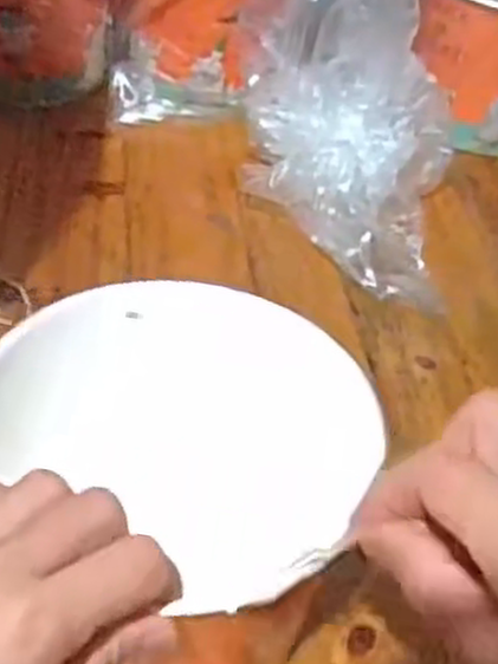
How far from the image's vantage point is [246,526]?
1.091ft

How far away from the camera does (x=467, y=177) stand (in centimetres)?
76.4

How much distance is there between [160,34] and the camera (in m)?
0.742

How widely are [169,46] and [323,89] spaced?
14.8 cm

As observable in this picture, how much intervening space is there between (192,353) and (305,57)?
1.152 ft

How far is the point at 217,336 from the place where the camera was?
39.5 cm

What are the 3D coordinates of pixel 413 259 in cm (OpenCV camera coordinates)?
(11.8, -5.2, 65.0)

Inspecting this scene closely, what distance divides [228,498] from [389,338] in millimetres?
288

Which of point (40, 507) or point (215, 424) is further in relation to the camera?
point (215, 424)

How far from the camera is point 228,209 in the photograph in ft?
2.266

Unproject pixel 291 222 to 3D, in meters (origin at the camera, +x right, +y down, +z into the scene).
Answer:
(0.033, -0.082, 0.687)

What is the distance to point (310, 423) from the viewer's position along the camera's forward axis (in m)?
0.370

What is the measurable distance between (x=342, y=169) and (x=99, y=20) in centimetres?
25.6

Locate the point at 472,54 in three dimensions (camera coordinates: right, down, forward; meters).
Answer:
(0.185, -0.229, 0.751)

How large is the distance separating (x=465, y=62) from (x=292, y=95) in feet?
0.571

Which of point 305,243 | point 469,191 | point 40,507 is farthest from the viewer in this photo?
point 469,191

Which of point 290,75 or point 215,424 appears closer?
point 215,424

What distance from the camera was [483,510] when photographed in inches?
9.61

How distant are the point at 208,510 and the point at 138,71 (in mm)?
521

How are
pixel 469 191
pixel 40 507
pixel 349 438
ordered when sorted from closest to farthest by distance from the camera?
pixel 40 507, pixel 349 438, pixel 469 191

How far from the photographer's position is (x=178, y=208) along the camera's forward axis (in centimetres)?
68.6

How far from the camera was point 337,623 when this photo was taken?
0.444 metres

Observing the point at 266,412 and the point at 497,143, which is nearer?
the point at 266,412
